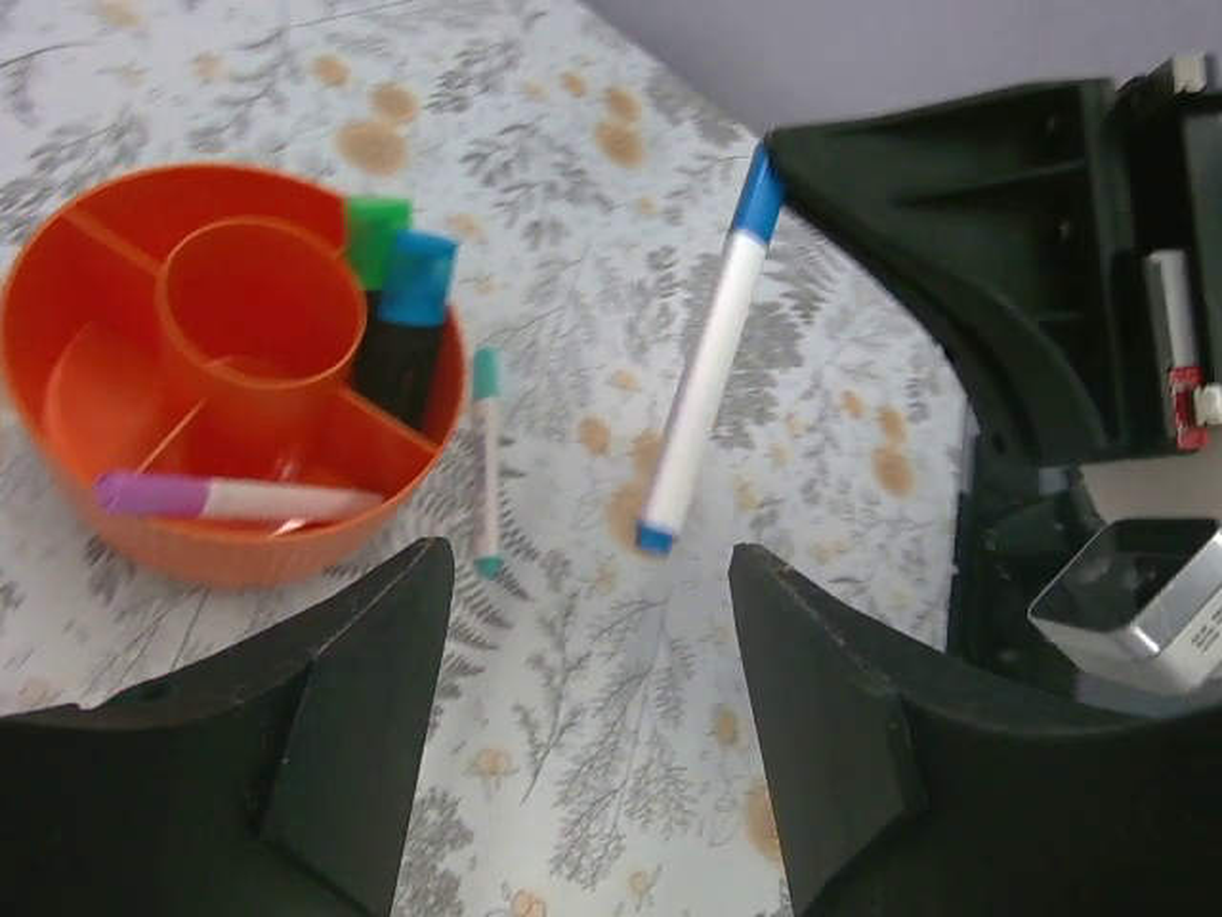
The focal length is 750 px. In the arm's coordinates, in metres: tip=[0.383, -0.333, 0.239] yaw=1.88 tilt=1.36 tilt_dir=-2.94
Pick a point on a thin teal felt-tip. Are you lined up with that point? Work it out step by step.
Thin teal felt-tip: at (489, 459)
Where the gripper would land if it went straight down: (367, 703)
Offset right in the image: about 0.042 m
Offset up in the image: about 0.122 m
Image right, in the arm's axes = (cos(yaw), sin(yaw)) = (cos(1.88), sin(1.88)) = (-0.304, 0.953)
Image up, in the arm's axes = (-sin(yaw), cos(yaw)) = (-0.953, -0.304)
Move = offset right * image right + offset up * image up = 0.042 * (-0.304, 0.953) + 0.122 * (-0.953, -0.304) = (-0.129, 0.003) m
New position = tip + move = (0.383, -0.333) + (-0.129, 0.003) = (0.254, -0.330) m
Length of the move = sqrt((-0.129)^2 + 0.003^2) = 0.129 m
Lined up (within 0.02 m)? 0.129 >= 0.02, so no
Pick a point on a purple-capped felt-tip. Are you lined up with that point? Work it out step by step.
Purple-capped felt-tip: at (231, 499)
Where the gripper would land if it went straight down: (367, 703)
Offset right in the image: about -0.069 m
Offset up in the image: about 0.048 m
Image right, in the arm's axes = (cos(yaw), sin(yaw)) = (cos(1.88), sin(1.88)) = (-0.304, 0.953)
Image up, in the arm's axes = (-sin(yaw), cos(yaw)) = (-0.953, -0.304)
Move = offset right * image right + offset up * image up = -0.069 * (-0.304, 0.953) + 0.048 * (-0.953, -0.304) = (-0.025, -0.080) m
New position = tip + move = (0.383, -0.333) + (-0.025, -0.080) = (0.358, -0.413) m
Length of the move = sqrt((-0.025)^2 + (-0.080)^2) = 0.084 m
Lined up (within 0.02 m)? 0.084 >= 0.02, so no
